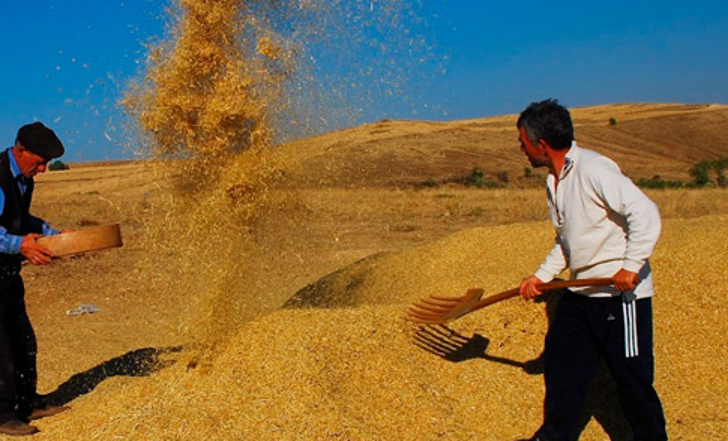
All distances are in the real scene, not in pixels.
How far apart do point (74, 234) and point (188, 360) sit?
0.98 metres

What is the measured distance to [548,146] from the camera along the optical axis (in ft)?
13.0

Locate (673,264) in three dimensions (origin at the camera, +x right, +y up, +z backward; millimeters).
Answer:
(1940, -277, -5877)

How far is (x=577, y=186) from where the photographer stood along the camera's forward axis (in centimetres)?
389

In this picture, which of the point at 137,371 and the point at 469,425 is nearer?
the point at 469,425

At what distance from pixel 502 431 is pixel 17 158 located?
2798mm

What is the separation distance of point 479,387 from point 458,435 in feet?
1.42

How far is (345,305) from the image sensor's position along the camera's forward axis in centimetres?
711

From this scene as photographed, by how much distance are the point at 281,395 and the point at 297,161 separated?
1370mm

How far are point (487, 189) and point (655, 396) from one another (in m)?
20.1

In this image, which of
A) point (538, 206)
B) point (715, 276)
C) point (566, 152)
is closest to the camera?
point (566, 152)

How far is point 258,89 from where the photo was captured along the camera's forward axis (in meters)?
4.87

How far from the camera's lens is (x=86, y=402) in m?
5.03

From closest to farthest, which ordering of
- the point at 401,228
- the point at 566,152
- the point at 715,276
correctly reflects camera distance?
the point at 566,152 < the point at 715,276 < the point at 401,228

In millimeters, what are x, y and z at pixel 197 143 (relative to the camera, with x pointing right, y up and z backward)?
(-916, 425, -4865)

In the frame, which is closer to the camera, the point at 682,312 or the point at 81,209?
the point at 682,312

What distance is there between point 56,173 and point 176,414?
33.1 metres

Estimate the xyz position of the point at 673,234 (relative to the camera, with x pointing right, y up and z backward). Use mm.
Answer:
(2151, -97, -6510)

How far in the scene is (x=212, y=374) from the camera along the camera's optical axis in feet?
15.3

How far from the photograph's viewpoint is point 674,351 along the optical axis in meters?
5.16

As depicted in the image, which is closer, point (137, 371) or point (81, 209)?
point (137, 371)

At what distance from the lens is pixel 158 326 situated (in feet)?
26.1

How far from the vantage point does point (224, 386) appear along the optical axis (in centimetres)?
453
